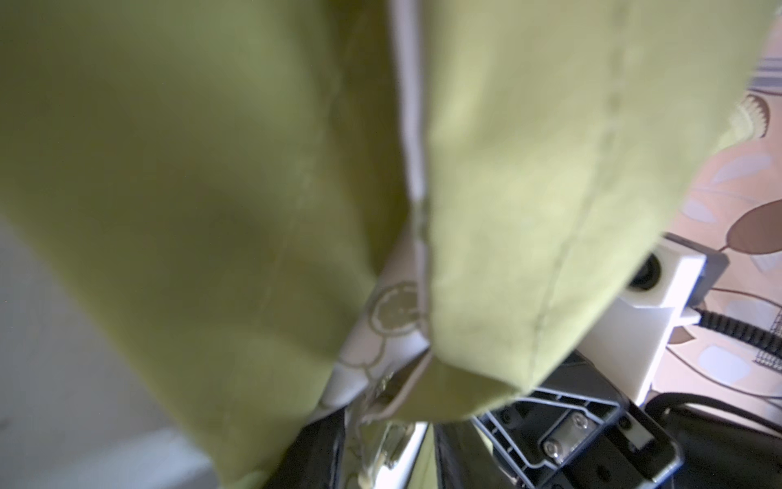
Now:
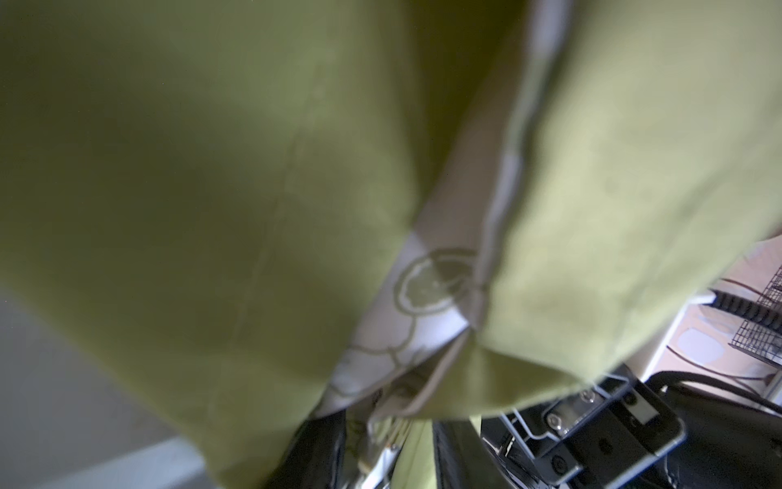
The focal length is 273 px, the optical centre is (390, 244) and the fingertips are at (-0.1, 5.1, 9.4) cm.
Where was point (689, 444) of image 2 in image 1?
[694, 468]
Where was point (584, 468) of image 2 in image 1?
out of view
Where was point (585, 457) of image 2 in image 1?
[583, 485]
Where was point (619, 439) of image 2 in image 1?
[616, 466]
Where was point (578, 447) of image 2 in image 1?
[577, 474]
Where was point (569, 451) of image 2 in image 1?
[567, 479]
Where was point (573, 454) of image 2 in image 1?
[572, 482]
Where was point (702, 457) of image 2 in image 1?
[708, 481]
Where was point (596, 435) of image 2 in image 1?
[594, 461]
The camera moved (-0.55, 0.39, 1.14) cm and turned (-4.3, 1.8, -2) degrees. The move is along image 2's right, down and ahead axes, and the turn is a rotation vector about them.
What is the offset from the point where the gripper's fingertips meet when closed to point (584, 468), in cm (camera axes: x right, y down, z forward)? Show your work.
Same point in image 1: out of view, so can't triangulate
Depth by eye: about 15.3 cm
Right of the camera: about 10.9 cm
Down from the camera: about 11.8 cm
From the fingertips = (right, down, depth) - fingertips = (10.9, 11.8, 15.3) - (-0.1, 5.1, 9.4) = (11.0, 6.7, 5.9) cm
Between the fingers? no
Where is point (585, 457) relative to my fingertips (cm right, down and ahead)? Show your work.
Same point in image 1: (583, 485)
Lens distortion: small, but non-square pixels can throw off triangulation
Depth by eye: about 15.4 cm
Right of the camera: about 11.0 cm
Down from the camera: about 11.2 cm
From the fingertips = (right, down, depth) - fingertips = (11.0, 11.2, 15.4) - (-0.1, 5.1, 9.4) = (11.1, 6.1, 6.0) cm
Between the fingers? no
